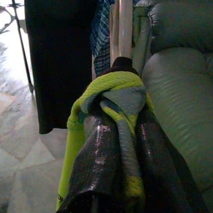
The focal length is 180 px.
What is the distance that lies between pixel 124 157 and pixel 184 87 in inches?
24.98

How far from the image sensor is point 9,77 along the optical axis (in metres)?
1.401

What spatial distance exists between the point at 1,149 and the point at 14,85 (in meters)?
0.554

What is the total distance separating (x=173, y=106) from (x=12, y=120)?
3.080 feet

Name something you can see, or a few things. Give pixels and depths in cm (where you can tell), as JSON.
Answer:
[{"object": "green shirt", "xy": [112, 95], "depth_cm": 7.4}, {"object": "hanger", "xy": [122, 26]}]

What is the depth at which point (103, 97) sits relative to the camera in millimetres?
75

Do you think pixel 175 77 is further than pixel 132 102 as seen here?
Yes

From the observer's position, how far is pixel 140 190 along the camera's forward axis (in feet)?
0.181

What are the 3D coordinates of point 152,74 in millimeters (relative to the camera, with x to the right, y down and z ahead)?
(196, -137, 771)

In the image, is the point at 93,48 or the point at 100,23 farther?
the point at 93,48

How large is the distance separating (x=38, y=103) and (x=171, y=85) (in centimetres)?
48.3

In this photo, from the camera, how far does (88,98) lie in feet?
0.245

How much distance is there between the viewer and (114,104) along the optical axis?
73 mm

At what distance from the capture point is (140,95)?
77 mm

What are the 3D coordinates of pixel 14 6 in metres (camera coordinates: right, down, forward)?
(-0.557, -0.603, 1.080)

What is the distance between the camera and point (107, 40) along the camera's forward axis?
505 millimetres

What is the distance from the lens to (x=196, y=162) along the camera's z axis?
0.494 metres

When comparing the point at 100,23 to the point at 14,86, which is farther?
the point at 14,86
